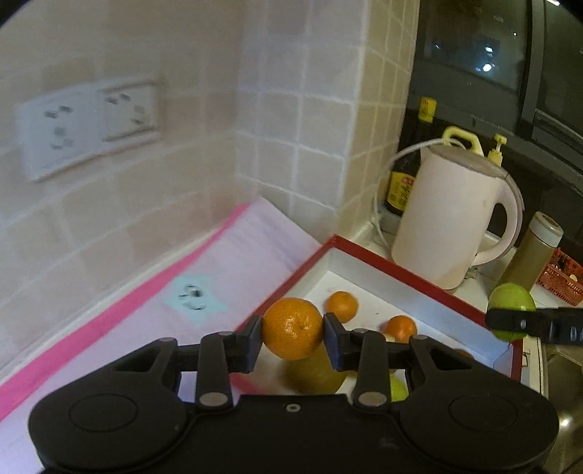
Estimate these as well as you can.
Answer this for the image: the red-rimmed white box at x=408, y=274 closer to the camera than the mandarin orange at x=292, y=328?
nope
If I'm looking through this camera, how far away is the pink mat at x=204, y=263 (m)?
I'd estimate 0.369m.
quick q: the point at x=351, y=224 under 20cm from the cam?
nope
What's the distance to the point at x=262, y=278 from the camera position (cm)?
About 37.8cm.
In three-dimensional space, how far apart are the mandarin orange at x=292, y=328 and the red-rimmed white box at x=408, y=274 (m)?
Around 0.234m.
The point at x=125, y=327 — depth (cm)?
That's 28.6cm.
